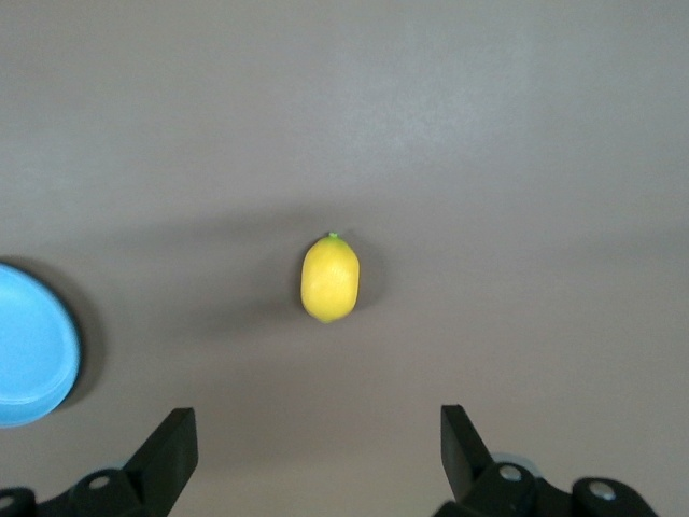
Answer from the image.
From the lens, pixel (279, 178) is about 45.3cm away.
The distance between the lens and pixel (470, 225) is 46.2cm.
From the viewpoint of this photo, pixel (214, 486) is 54.4cm away.
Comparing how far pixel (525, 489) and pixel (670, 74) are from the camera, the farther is pixel (670, 74).
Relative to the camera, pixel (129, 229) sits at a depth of 46.8cm.
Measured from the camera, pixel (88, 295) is 48.6cm away.
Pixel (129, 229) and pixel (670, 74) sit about 59.9cm from each other.
